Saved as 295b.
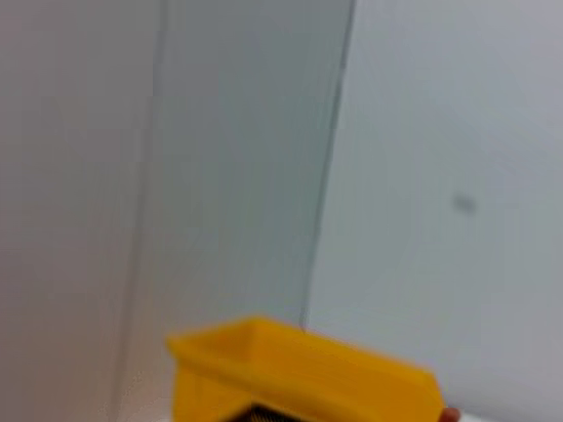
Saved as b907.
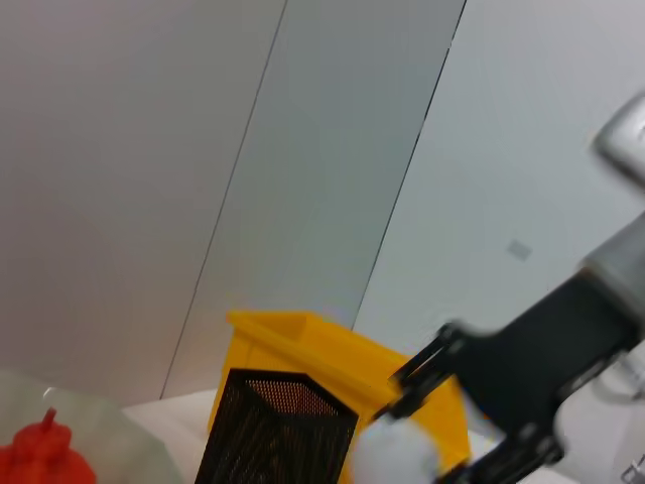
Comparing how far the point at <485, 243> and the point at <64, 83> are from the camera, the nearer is the point at <64, 83>.
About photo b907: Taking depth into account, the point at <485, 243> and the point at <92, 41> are 629 millimeters apart.
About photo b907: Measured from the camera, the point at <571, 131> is 848 millimeters away.
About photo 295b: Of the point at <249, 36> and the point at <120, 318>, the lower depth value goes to the point at <120, 318>.
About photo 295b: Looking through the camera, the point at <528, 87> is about 796 millimeters away.
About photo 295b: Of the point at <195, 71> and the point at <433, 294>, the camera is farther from the point at <433, 294>.
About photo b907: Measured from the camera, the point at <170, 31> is 479 millimeters away.
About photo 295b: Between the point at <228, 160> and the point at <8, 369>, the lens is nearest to the point at <8, 369>.
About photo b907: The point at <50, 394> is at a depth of 449 millimeters.
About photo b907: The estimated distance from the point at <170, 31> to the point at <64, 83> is 100 millimeters.
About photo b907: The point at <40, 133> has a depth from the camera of 420 millimeters.
